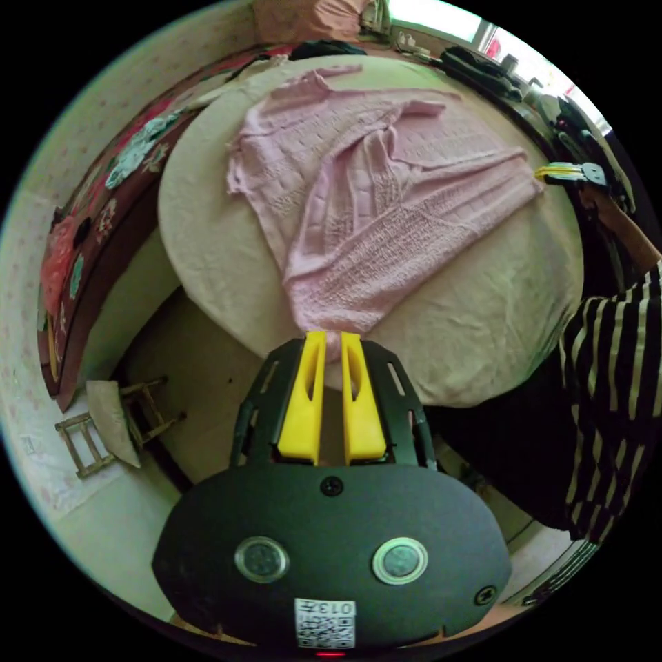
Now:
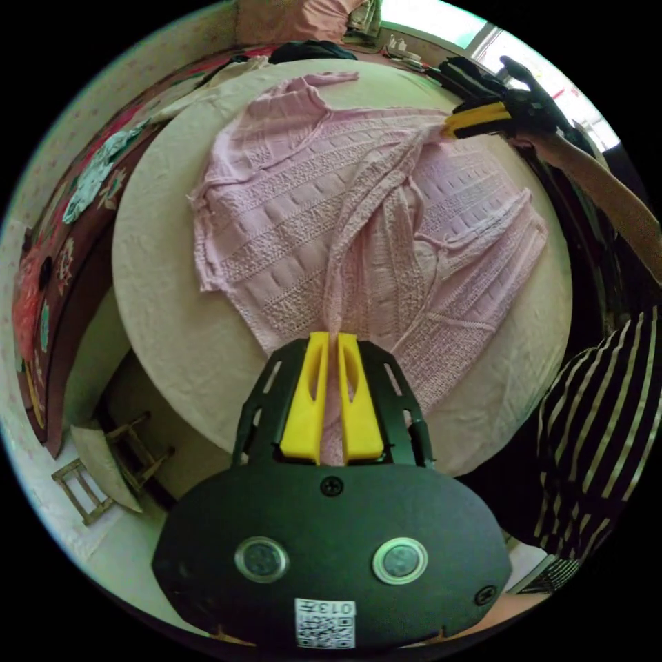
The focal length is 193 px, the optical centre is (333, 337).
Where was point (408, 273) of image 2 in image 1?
[383, 176]
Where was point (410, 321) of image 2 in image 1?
[386, 207]
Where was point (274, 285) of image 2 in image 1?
[280, 188]
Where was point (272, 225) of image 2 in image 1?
[284, 156]
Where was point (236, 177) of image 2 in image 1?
[262, 132]
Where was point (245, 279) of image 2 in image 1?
[260, 186]
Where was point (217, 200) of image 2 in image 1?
[247, 143]
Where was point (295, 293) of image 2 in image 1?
[294, 191]
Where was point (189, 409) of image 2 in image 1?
[196, 282]
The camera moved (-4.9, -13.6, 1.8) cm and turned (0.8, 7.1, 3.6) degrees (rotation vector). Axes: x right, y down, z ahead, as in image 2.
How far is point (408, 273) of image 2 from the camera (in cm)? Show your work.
Same point in image 1: (383, 176)
Lens distortion: too large to triangulate
Estimated depth ≈ 18.1 cm
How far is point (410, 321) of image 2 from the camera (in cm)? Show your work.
Same point in image 1: (386, 207)
Lens distortion: too large to triangulate
Estimated depth ≈ 18.5 cm
